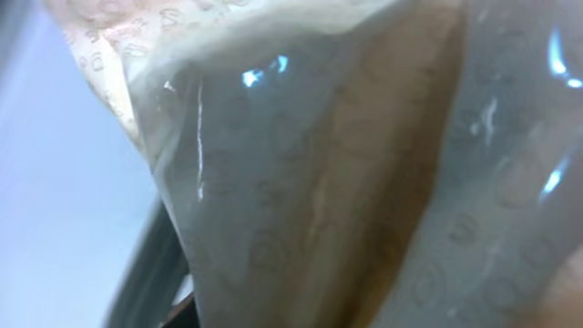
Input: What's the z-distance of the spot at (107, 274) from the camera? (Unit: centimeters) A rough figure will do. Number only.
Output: 30
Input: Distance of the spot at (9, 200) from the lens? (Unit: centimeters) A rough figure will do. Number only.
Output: 30
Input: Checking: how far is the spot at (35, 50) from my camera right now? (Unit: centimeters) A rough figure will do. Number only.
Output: 30
